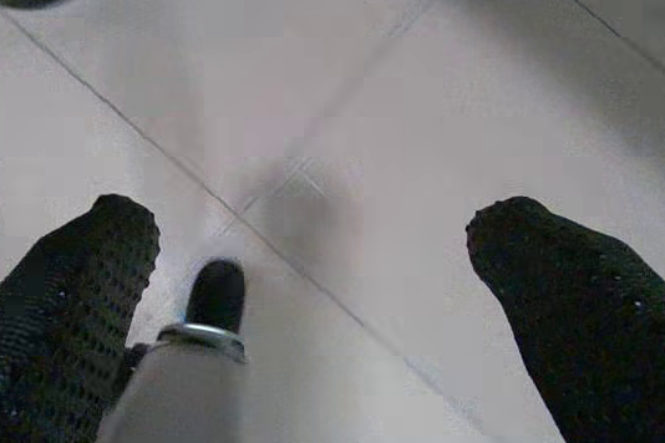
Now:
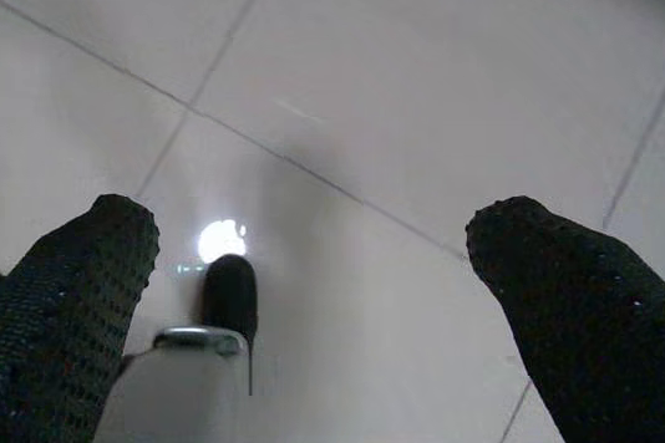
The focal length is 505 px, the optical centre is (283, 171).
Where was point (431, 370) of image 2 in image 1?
out of view
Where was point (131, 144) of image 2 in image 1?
[162, 247]
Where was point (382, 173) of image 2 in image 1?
[395, 327]
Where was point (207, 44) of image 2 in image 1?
[256, 166]
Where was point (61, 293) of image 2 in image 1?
on the gripper
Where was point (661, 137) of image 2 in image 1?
out of view
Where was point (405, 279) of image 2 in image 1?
[395, 436]
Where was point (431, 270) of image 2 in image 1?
[422, 433]
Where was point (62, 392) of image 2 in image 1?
on the gripper
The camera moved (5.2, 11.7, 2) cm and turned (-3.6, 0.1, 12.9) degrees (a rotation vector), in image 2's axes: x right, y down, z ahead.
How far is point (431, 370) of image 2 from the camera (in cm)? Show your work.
In image 1: out of view, so can't triangulate
Estimated depth: about 61.5 cm
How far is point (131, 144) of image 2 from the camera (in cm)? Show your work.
In image 1: (162, 247)
Lens distortion: small
Corrected for the turn = (162, 247) rotated by (3.6, -0.1, -12.9) degrees = (178, 240)
Disparity in y = 240 - 144 = 96 px
Pixels from centre = 240 - 171 = 69 px
Depth = (focal length * move down - pixels from centre * move ahead) / disparity = (505 * 11.7 - 69 * 2) / 96 = (5908.5 - 138) / 96 = 5770.5 / 96 = 60.1 cm
